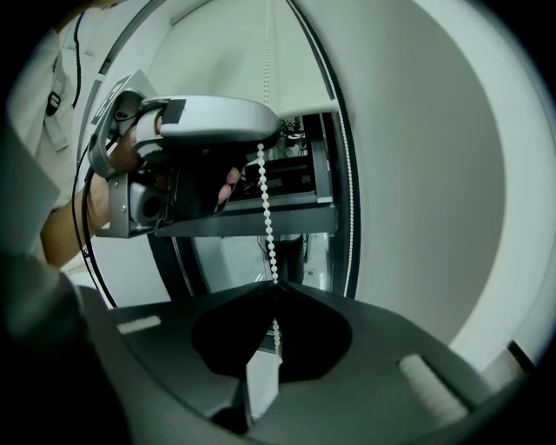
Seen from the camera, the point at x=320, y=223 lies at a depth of 306 millimeters.
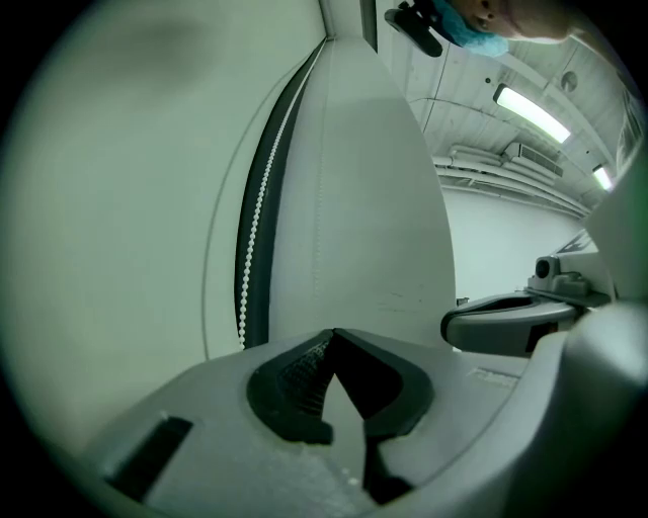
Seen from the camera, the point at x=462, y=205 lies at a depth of 1495 millimeters.
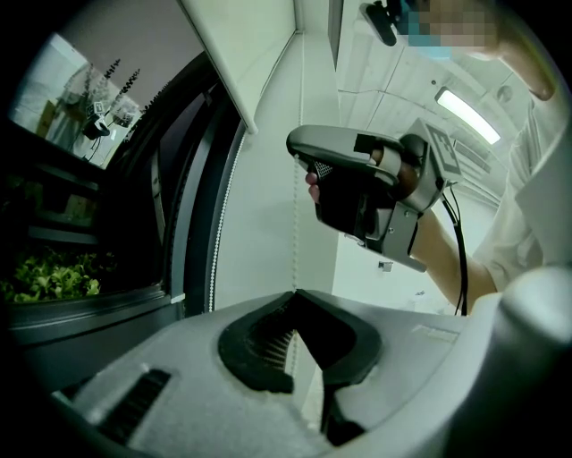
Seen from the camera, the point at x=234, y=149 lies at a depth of 257 millimeters.
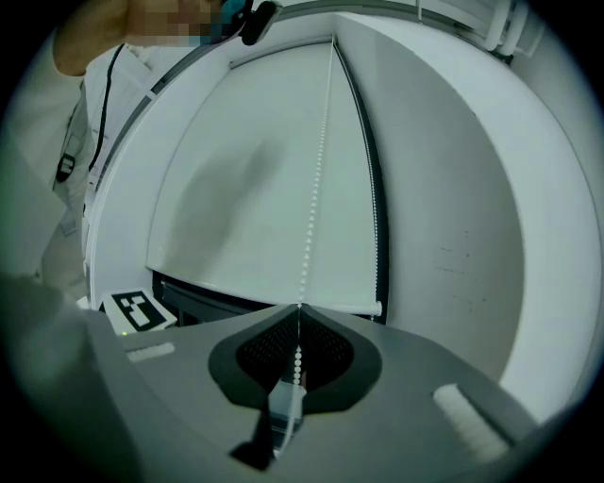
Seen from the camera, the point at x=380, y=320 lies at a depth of 222 millimeters.
